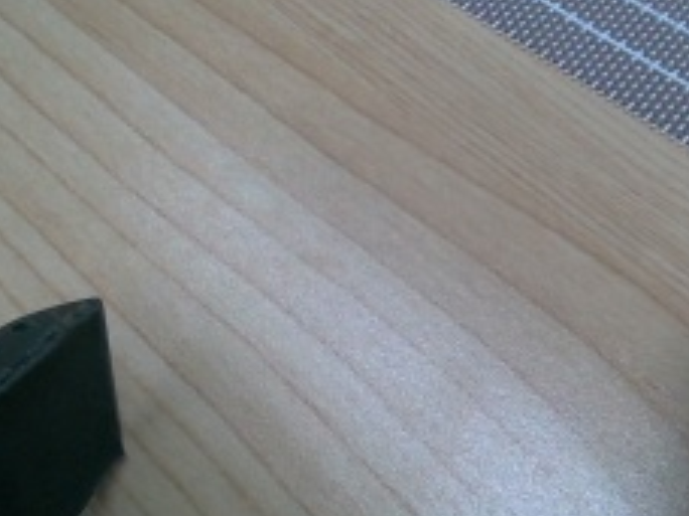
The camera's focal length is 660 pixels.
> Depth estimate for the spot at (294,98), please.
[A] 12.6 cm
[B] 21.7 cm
[A] 12.6 cm
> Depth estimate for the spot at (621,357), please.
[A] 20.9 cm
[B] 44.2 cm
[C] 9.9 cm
[C] 9.9 cm
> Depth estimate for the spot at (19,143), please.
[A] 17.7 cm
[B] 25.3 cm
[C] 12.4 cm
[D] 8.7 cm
[C] 12.4 cm
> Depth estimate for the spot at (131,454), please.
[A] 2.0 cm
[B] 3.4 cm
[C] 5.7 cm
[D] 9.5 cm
[D] 9.5 cm
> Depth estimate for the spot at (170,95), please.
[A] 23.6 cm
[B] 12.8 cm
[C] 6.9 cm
[B] 12.8 cm
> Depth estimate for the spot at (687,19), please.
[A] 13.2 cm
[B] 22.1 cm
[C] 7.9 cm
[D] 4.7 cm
[A] 13.2 cm
